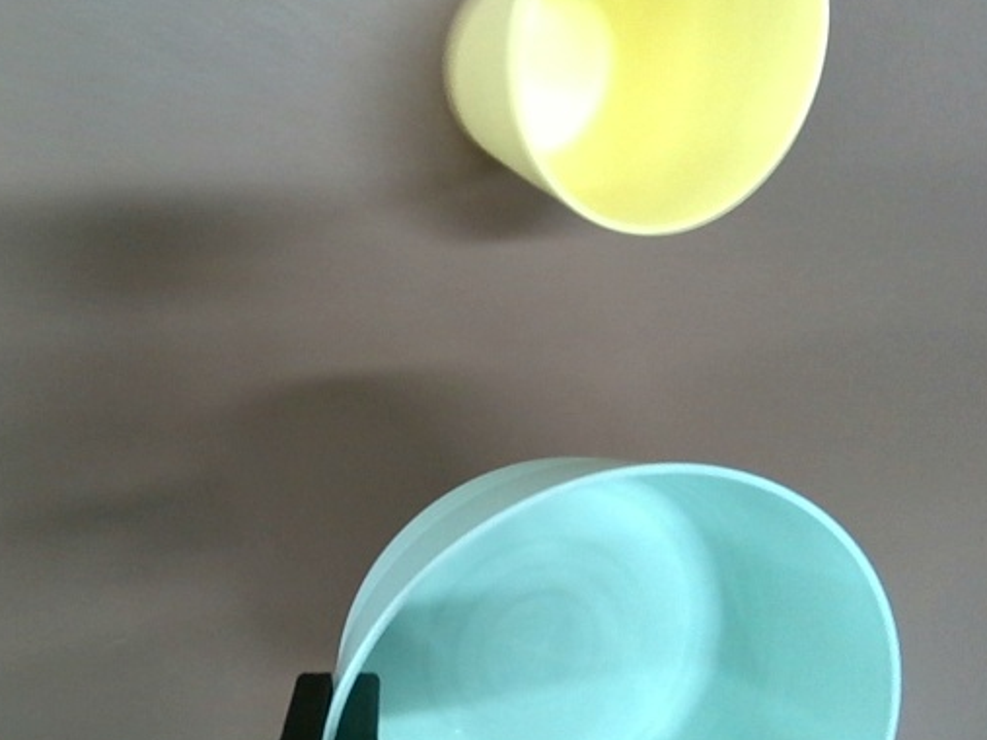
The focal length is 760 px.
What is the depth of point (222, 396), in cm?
25.9
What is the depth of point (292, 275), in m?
0.247
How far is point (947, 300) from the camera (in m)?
0.311
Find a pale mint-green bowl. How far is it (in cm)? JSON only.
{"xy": [647, 641], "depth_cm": 19.5}
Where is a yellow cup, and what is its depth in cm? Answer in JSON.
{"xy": [643, 86], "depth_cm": 22.7}
